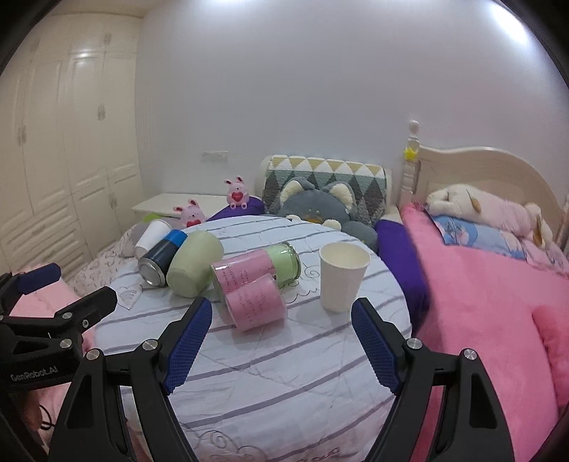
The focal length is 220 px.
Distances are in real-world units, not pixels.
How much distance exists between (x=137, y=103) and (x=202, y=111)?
2.749ft

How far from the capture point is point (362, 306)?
0.102 m

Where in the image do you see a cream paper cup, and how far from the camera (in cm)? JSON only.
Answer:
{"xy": [341, 275], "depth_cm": 26.4}

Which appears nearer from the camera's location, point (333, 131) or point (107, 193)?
point (333, 131)

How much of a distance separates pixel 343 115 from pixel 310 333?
117.0cm

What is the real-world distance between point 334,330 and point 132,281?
36.3cm

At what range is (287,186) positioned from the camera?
1.078 metres

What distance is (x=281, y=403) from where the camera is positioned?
18.3 centimetres

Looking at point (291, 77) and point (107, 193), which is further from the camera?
point (107, 193)

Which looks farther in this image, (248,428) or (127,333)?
(127,333)

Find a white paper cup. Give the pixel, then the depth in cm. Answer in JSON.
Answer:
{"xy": [152, 232], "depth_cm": 39.7}

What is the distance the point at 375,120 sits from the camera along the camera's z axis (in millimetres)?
984

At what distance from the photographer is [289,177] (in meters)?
1.129

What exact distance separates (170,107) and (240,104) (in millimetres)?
656

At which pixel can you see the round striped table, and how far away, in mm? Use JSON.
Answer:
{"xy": [284, 372], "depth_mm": 218}

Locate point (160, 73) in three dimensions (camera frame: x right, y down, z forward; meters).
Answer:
(-0.978, -1.392, 1.174)

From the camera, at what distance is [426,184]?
3.341ft

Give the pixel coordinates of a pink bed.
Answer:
(498, 302)

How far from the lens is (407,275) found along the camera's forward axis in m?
0.591

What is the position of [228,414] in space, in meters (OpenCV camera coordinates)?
(-0.053, 0.174, 0.168)

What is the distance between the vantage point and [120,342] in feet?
0.745
